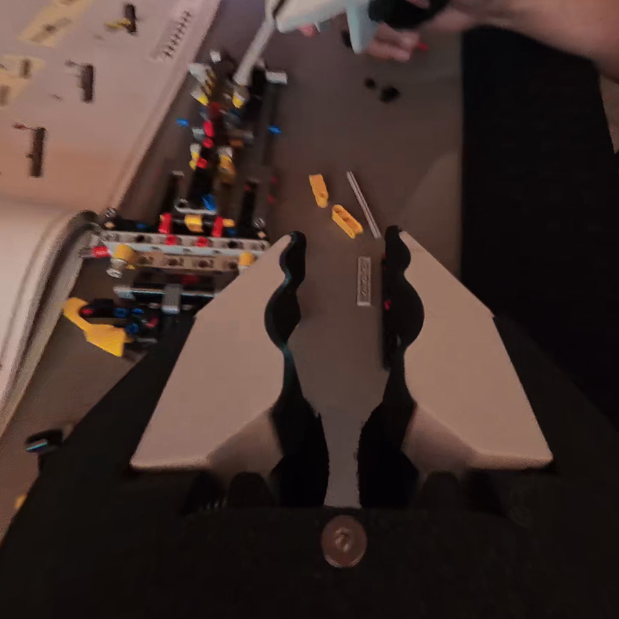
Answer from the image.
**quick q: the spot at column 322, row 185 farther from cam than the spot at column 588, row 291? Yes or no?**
Yes.

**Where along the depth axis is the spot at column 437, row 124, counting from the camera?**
27.2cm.

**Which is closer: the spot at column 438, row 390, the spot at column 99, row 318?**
The spot at column 438, row 390.

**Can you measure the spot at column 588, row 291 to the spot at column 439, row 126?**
16.5cm.

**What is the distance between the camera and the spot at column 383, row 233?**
23.5cm.

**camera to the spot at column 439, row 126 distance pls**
27.1cm.

